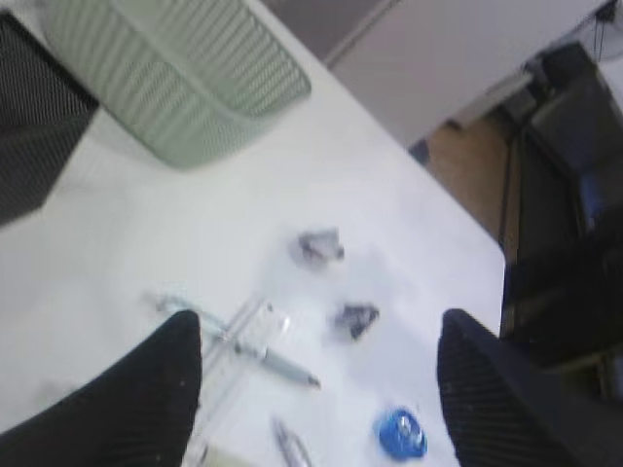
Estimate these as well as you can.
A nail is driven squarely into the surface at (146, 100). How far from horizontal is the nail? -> Approximately 9 degrees
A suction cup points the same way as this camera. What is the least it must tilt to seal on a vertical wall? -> Approximately 37 degrees
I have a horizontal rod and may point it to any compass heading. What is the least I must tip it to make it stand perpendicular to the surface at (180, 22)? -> Approximately 12 degrees
